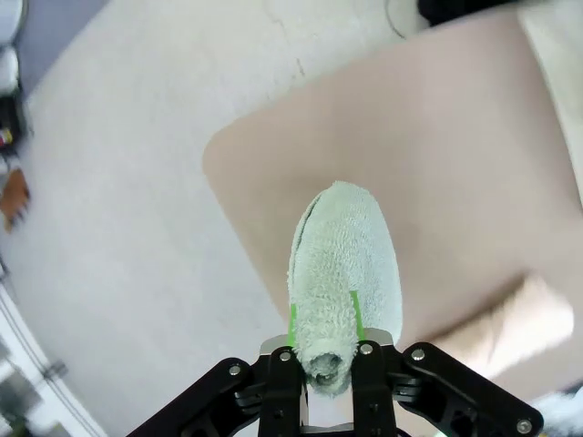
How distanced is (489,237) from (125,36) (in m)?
1.691

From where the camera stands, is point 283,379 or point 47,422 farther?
point 47,422

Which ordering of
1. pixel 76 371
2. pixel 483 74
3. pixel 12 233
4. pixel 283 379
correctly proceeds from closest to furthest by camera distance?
1. pixel 283 379
2. pixel 483 74
3. pixel 12 233
4. pixel 76 371

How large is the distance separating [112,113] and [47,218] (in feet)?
3.311

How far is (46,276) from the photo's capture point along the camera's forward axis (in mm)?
2055

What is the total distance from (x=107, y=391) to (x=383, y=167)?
300.7 cm

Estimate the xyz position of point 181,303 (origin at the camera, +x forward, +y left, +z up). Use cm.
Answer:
(169.0, 58.5, -43.9)

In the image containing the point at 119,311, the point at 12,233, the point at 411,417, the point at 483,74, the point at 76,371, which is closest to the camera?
the point at 483,74

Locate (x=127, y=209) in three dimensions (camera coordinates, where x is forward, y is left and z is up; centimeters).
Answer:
(159.8, 85.7, 6.6)

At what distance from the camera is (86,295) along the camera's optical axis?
6.353ft

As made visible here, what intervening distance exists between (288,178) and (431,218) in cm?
17.2

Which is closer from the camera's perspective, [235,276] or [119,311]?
[235,276]

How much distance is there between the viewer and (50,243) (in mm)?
1913

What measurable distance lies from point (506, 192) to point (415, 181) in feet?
0.365

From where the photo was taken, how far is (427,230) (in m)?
0.360

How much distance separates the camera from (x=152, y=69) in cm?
131.8

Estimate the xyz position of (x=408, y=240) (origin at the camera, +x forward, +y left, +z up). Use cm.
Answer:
(36.9, -13.9, -2.1)

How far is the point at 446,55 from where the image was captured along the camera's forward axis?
28.9 cm

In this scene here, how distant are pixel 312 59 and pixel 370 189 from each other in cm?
97.4

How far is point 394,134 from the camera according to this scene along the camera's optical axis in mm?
334

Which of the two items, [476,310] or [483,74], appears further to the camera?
[476,310]

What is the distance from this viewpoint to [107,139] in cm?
150.3

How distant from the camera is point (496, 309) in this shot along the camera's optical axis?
34.5 centimetres
